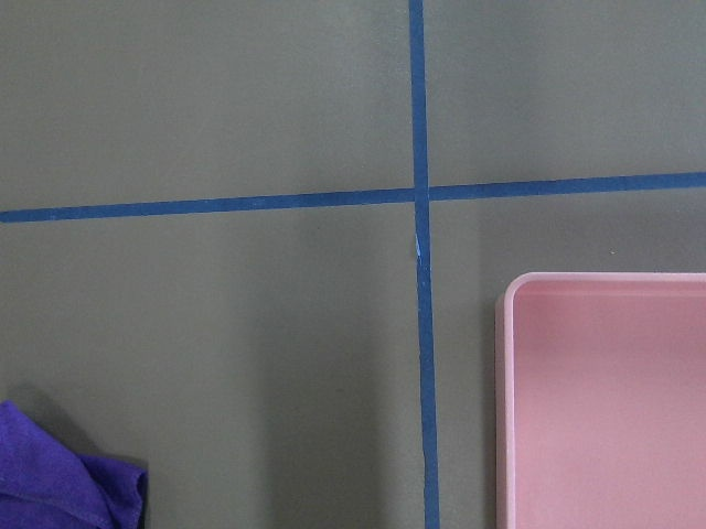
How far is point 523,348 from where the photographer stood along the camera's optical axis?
0.348m

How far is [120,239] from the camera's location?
394 mm

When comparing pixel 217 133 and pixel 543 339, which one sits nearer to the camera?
pixel 543 339

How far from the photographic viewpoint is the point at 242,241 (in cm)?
38.1

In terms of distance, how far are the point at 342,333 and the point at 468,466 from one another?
12.6 cm

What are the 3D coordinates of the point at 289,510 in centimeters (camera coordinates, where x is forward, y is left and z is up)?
(36.7, 4.7, -17.9)

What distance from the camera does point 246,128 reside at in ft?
1.261

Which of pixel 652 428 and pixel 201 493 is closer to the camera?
pixel 652 428

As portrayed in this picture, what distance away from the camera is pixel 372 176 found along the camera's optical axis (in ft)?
1.213

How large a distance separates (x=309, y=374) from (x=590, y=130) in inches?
10.25

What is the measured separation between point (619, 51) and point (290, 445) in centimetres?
36.0

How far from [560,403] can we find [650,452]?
6.3 cm

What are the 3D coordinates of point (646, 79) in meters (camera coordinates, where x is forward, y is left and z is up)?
(0.346, -0.199, 0.125)

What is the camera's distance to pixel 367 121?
1.220 feet

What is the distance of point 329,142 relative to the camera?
375 mm

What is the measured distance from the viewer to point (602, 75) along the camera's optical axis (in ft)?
1.150

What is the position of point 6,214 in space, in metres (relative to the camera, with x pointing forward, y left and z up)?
(0.409, 0.280, 0.039)

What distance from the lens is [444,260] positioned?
360 mm

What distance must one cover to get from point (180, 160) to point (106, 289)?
115 millimetres

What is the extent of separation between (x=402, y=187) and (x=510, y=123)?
0.286 feet

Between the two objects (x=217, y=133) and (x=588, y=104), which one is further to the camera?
(x=217, y=133)
